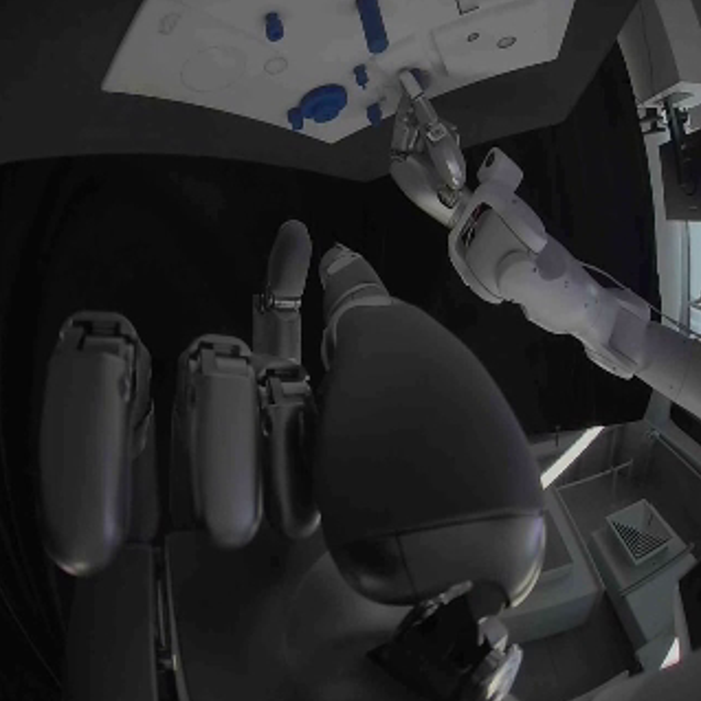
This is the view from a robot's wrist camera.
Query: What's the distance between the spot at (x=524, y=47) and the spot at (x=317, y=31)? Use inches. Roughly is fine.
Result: 10 inches.
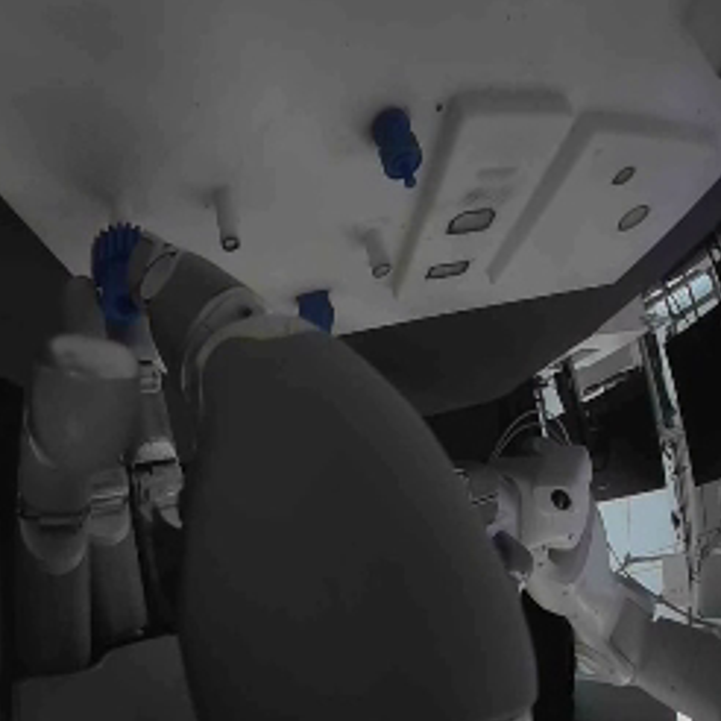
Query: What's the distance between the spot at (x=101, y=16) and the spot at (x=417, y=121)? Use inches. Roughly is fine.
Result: 4 inches.
